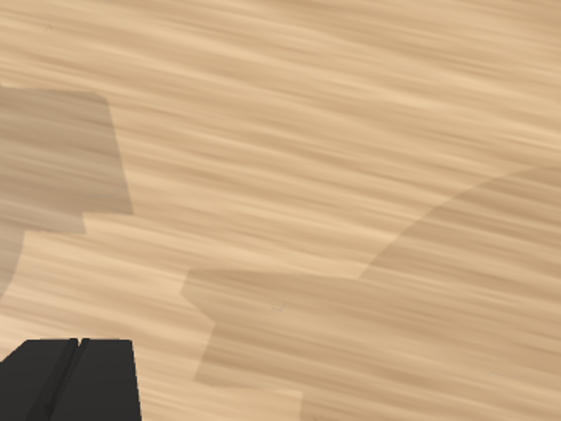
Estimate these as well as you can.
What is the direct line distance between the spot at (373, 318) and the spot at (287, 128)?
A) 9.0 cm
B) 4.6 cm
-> B)
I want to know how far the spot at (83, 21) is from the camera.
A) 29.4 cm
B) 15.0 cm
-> B)
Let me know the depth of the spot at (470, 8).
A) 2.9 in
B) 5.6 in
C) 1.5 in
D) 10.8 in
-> B)
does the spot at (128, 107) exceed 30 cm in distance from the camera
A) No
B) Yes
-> A)
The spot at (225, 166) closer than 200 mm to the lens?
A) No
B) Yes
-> B)
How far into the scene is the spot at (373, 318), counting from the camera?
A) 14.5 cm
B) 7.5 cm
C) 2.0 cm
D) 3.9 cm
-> A)
